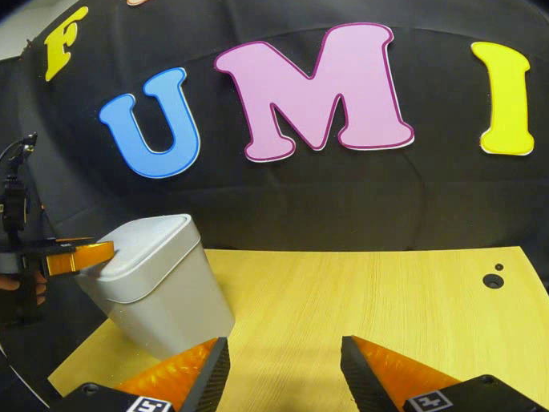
Does the light wooden table near column 380, row 300 lie farther from the camera than the bin near column 159, row 291? Answer: Yes
At what distance from the camera does the surface at column 192, row 163 appear? Answer: Approx. 65.2 cm
Distance from the surface at column 468, row 279 to the surface at column 151, row 181? Answer: Approx. 92.9 cm
Is the surface at column 135, row 199 farther from the camera than the surface at column 468, row 279? Answer: Yes
From where this photo was taken, how far away is the surface at column 229, row 69? Answer: Approx. 49.8 cm
Please report the distance between the lens and the surface at column 151, row 181. Answer: Approx. 71.0 cm
